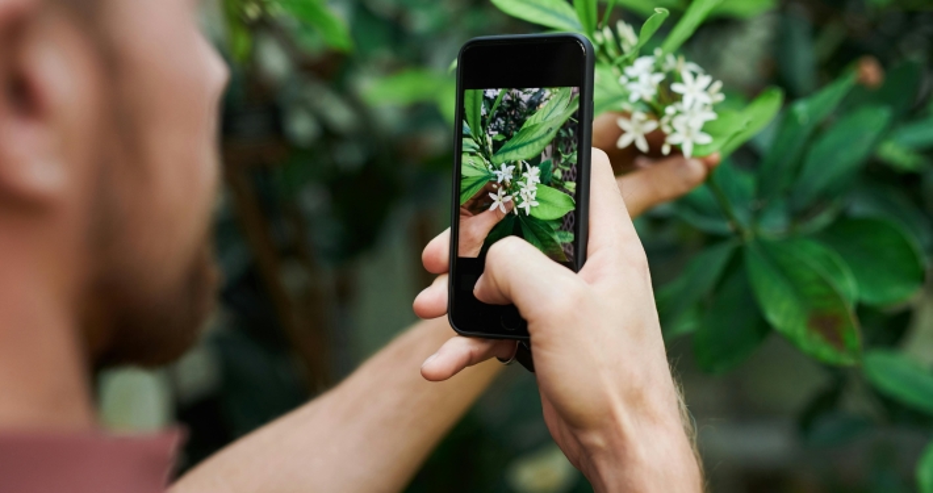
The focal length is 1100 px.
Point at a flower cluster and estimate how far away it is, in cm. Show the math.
Location: (662, 96)
Edge pixels: (605, 28), (703, 143)
Size in the image = sqrt((703 - 605)**2 + (143 - 28)**2) = 151 px
Actual size ~ 7.9 cm
Distance from the camera = focal length * actual size / size in the image = 1100 * 7.9 / 151 = 57.5 cm
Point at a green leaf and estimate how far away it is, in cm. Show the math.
Location: (798, 136)
Edge pixels: (758, 197), (850, 71)
Size in the image = sqrt((850 - 758)**2 + (197 - 71)**2) = 156 px
Actual size ~ 9.5 cm
Distance from the camera = focal length * actual size / size in the image = 1100 * 9.5 / 156 = 67.0 cm
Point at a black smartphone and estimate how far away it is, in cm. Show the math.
Location: (519, 163)
Edge pixels: (490, 337), (543, 34)
Size in the image = sqrt((543 - 490)**2 + (337 - 34)**2) = 308 px
Actual size ~ 13.8 cm
Distance from the camera = focal length * actual size / size in the image = 1100 * 13.8 / 308 = 49.3 cm
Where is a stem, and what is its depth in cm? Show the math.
Location: (726, 207)
Edge pixels: (708, 176), (745, 238)
Size in the image = sqrt((745 - 708)**2 + (238 - 176)**2) = 72 px
Actual size ~ 4.2 cm
Distance from the camera = focal length * actual size / size in the image = 1100 * 4.2 / 72 = 64.2 cm
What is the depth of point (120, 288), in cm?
48.1
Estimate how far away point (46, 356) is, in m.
0.456
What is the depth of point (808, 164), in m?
0.693
